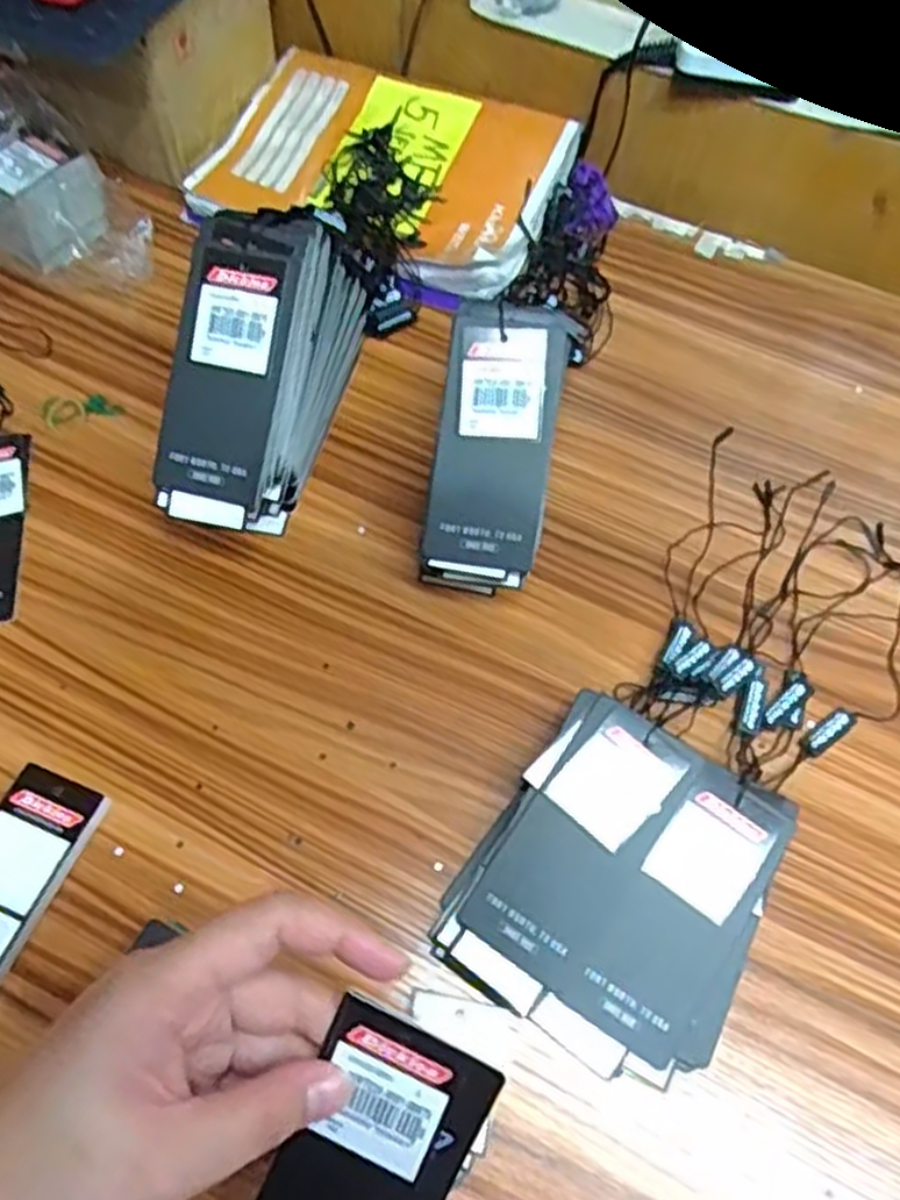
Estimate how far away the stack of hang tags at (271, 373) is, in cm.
42.0
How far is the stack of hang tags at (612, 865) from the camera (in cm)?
35.4
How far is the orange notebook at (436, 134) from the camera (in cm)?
54.4
